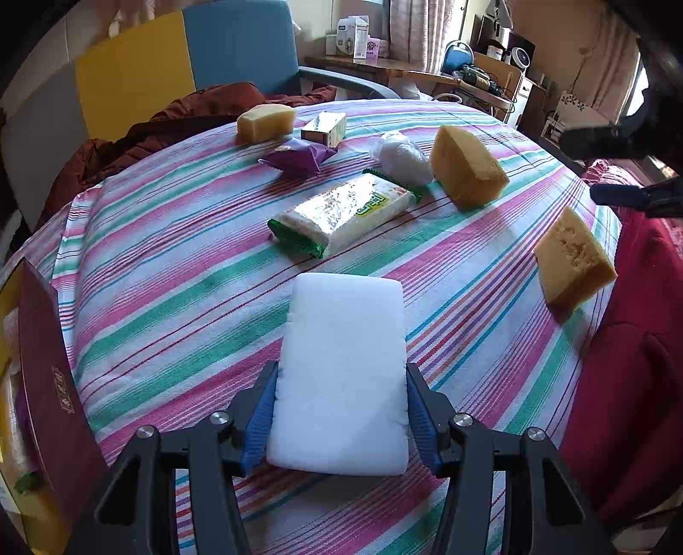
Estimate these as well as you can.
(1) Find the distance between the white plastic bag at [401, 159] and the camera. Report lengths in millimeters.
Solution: about 208 millimeters
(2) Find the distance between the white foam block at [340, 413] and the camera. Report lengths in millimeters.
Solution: about 99 millimeters
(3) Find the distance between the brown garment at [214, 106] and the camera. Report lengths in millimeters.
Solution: about 348 millimeters
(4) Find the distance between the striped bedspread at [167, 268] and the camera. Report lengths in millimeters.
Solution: about 157 millimeters
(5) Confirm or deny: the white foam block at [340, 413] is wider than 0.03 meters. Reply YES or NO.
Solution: YES
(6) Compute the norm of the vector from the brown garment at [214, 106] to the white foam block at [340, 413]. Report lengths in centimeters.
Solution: about 52.8 centimeters
